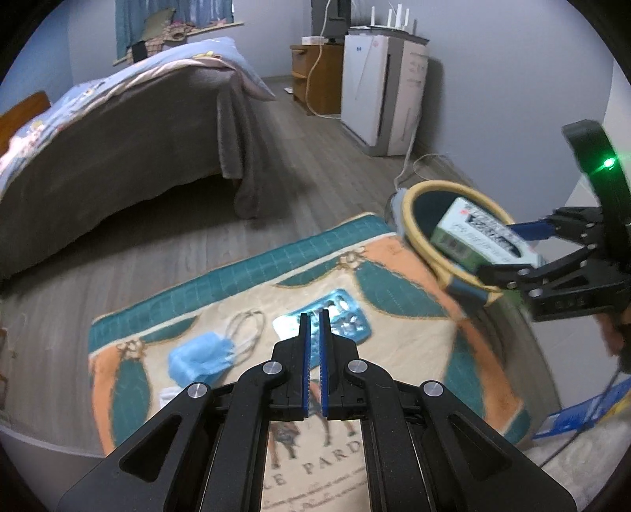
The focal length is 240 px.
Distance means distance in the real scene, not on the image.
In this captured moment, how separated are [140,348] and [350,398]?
0.302 metres

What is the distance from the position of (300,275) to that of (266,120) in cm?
137.7

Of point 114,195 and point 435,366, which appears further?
point 114,195

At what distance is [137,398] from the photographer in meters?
0.200

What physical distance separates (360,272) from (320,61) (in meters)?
1.416

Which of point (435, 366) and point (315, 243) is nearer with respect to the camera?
point (435, 366)

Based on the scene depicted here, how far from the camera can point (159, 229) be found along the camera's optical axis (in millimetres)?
708

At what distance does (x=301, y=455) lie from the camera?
186 millimetres

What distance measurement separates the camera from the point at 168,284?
575 mm

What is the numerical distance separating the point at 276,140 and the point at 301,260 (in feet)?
3.319

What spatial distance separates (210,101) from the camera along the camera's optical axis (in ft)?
1.549

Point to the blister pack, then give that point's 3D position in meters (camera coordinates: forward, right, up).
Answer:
(347, 319), at (0.271, 0.036, -0.068)

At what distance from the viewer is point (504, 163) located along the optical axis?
609 millimetres

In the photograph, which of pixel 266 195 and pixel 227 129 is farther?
pixel 266 195

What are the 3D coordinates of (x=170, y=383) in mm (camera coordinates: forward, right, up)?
(222, -171, -145)

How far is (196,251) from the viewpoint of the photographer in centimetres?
64.8

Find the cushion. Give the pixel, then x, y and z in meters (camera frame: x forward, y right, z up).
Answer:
(394, 299), at (0.291, 0.099, -0.050)

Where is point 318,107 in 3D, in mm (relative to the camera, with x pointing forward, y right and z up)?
(1341, 12, 976)

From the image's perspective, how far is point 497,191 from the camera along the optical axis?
682 mm
